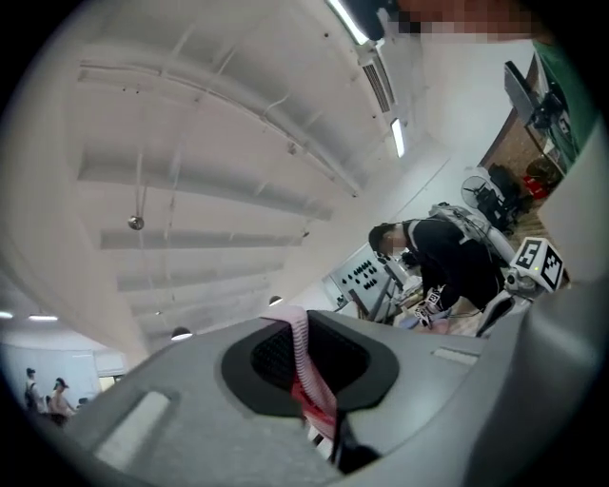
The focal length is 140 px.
The difference in camera distance, the spot at pixel column 265, row 278 minus the spot at pixel column 346, row 114, is 3.9 m.
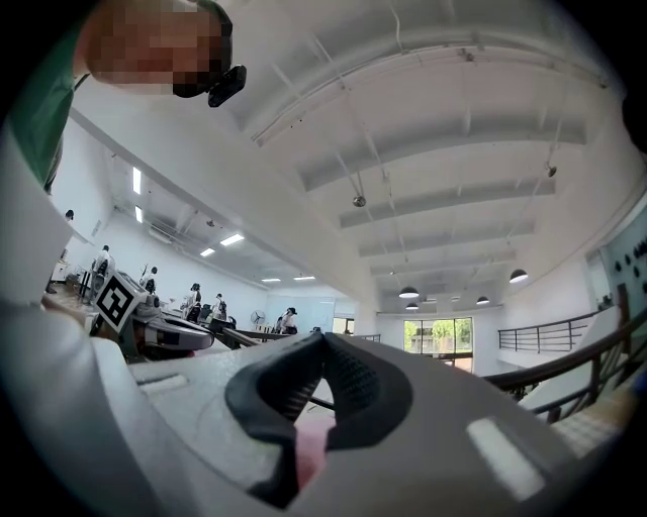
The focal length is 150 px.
The difference in camera distance, the spot at pixel column 465, row 247 minus the spot at pixel column 275, row 209, is 1.6 m.
